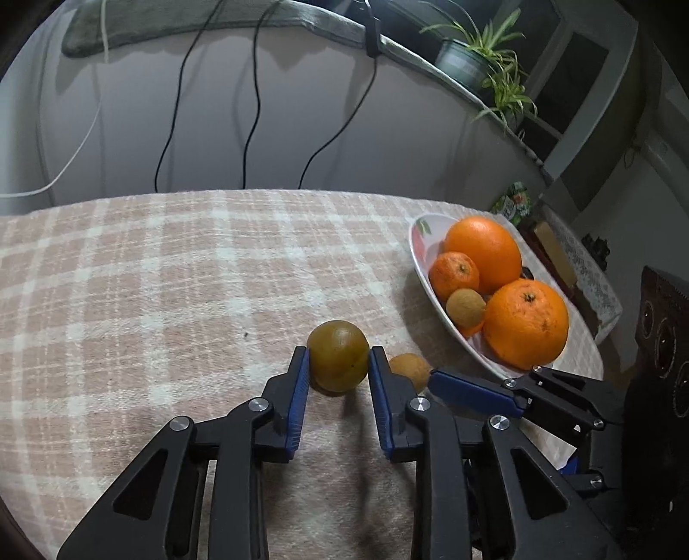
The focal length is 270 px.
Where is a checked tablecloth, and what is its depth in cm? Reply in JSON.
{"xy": [150, 280], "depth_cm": 12.2}
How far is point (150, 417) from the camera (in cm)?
8.3
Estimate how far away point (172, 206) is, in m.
0.159
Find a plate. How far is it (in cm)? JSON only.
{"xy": [416, 247], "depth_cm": 18.6}
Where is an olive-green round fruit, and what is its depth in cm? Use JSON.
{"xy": [338, 357], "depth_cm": 11.3}
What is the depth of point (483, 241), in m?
0.187
